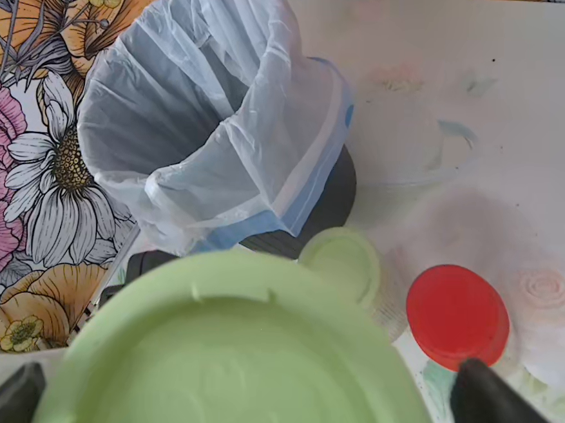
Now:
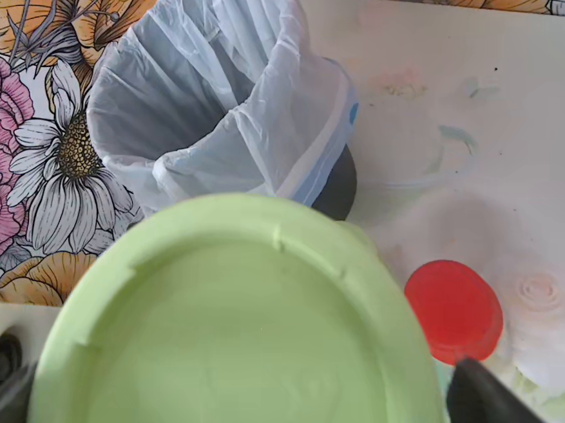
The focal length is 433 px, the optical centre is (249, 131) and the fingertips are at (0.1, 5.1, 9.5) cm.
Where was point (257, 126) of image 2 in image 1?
[249, 138]
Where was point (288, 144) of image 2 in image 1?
[282, 153]
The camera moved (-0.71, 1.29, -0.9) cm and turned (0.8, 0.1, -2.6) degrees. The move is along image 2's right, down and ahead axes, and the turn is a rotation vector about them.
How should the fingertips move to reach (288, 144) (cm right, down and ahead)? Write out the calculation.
Match in image 1: (282, 153)
Lens distortion: small
Without the rotation = (282, 153) rotated by (-0.8, -0.1, 2.6) degrees = (280, 161)
Disparity in y = 161 - 144 = 17 px
Pixels from centre = 161 - 131 = 30 px
Depth = (focal length · move down - pixels from centre · move ahead) / disparity = (433 · 1.29 - 30 · (-0.9)) / 17 = (558.57 - (-27)) / 17 = 585.57 / 17 = 34.4 cm
Right of the camera = (x - centre x) · depth / focal length = (288 - 249) · 34.4 / 433 = 3.1 cm
Down from the camera = (y - centre y) · depth / focal length = (144 - 131) · 34.4 / 433 = 1.0 cm
Offset = (right, down, depth) - fingertips = (3.1, 1.0, 34.4) - (0.1, 5.1, 9.5) = (3.0, -4.1, 24.9) cm
Would the fingertips close on that exact spot? no
